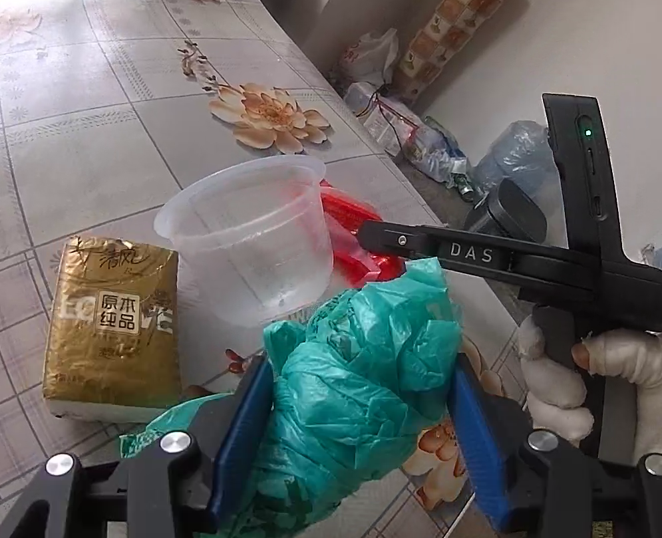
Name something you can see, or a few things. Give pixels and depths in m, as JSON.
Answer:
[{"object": "crumpled green bag", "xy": [366, 406], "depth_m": 0.093}]

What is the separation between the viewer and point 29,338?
13.9 cm

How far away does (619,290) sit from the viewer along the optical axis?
0.142 meters

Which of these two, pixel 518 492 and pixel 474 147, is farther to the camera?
pixel 474 147

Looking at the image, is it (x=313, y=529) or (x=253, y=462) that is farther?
(x=313, y=529)

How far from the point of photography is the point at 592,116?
153mm

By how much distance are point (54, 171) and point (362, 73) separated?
1.474m

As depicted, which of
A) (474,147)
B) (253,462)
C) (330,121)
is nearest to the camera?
(253,462)

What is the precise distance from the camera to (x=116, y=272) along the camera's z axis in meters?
0.146

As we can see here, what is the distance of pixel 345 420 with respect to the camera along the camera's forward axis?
3.60 inches

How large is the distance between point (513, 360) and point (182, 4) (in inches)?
19.04

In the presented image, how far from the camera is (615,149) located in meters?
1.291

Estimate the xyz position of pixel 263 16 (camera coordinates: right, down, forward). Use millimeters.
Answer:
(-91, -319, 445)

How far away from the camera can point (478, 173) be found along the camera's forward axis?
149.9 centimetres

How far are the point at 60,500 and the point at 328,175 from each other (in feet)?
0.925

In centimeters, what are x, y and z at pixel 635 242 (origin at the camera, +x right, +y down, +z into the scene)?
(126.5, -10.9, 135.8)

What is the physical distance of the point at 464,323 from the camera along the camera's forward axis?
280mm

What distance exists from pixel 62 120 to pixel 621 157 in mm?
1741
